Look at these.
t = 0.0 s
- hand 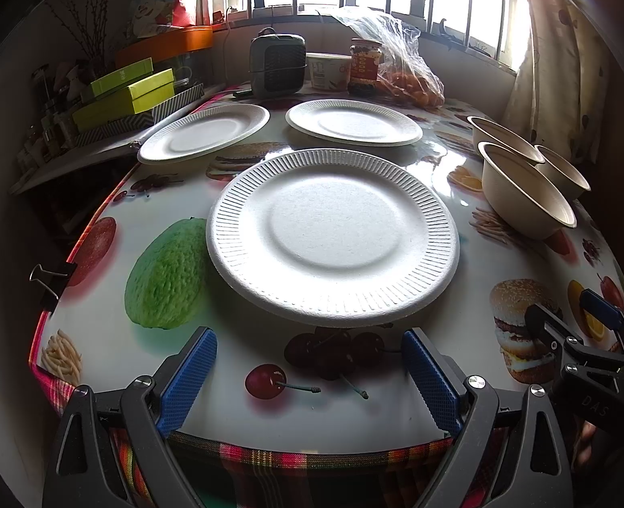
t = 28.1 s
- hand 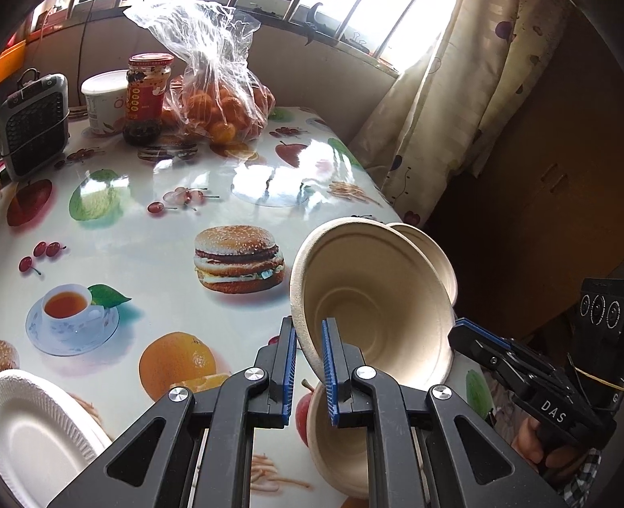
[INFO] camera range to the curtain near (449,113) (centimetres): 42.7
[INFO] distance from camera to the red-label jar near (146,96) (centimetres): 22.4
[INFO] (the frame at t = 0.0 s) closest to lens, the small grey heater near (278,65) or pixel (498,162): pixel (498,162)
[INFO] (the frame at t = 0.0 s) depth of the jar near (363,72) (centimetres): 40.6
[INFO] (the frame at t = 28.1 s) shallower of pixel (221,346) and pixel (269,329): pixel (221,346)
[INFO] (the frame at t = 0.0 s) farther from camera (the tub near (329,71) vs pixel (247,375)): tub near (329,71)
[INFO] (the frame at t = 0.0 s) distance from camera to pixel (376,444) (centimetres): 8.4
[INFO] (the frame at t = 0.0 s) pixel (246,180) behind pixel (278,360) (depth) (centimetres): 8.1
